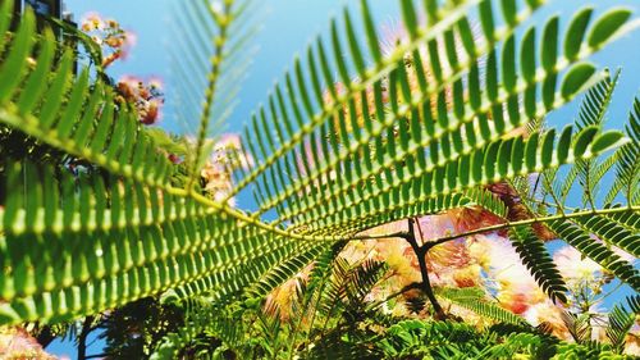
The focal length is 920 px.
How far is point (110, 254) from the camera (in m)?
0.480
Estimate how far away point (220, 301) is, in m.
0.622
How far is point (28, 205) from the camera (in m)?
0.452
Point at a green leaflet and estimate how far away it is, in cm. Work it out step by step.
Location: (479, 305)
Edges: (440, 290), (525, 323)
Apparent span = sqrt((525 - 440)^2 + (323 - 290)^2) = 91 px
True span ≈ 8.0 cm
Distance from the camera = focal length * true span / apparent span = 920 * 8.0 / 91 = 80.9 cm
